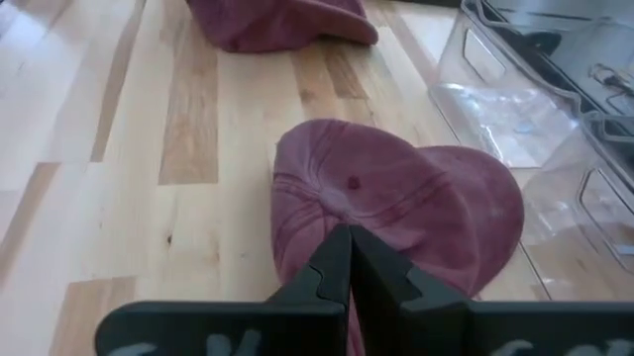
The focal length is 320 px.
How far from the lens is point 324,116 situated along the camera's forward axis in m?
0.344

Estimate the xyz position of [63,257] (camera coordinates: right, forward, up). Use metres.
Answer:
(-0.164, 0.205, -0.050)

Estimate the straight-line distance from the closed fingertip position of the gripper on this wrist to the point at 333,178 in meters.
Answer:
0.116

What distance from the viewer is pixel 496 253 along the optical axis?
9.59 inches

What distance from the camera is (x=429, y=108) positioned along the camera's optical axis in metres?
0.390

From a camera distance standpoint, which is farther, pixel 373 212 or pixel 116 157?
pixel 116 157

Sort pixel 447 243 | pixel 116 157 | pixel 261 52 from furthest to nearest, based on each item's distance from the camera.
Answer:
pixel 261 52, pixel 116 157, pixel 447 243

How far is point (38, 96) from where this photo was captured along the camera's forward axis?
11.21 inches

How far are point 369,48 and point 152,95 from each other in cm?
29.3

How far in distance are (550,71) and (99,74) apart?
62.1 centimetres

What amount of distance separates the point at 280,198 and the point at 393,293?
11.3 centimetres

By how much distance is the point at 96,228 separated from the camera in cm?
22.1

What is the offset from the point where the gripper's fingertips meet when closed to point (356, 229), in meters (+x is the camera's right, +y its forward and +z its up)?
(0.001, -0.010, 0.003)

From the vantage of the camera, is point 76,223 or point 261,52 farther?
point 261,52

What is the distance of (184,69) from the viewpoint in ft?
1.140

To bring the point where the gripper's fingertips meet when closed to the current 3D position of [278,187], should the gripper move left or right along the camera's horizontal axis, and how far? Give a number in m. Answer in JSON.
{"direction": "left", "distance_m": 0.032}

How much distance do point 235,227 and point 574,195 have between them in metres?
0.252

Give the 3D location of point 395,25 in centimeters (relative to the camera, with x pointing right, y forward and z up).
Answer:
(12.6, 52.0, 25.1)

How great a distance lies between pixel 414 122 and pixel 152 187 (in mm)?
277

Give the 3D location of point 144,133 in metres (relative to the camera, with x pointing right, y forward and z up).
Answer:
(-0.154, 0.282, 0.041)

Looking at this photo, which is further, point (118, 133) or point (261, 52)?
point (261, 52)

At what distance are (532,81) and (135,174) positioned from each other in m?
0.331

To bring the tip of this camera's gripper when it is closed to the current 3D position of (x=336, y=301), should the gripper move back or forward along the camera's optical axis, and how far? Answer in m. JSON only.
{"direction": "back", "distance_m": 0.051}

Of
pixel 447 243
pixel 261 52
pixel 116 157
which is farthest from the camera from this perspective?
pixel 261 52

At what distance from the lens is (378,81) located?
40.6 cm

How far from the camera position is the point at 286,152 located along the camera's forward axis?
0.632 ft

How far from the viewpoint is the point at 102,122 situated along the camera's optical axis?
0.281 metres
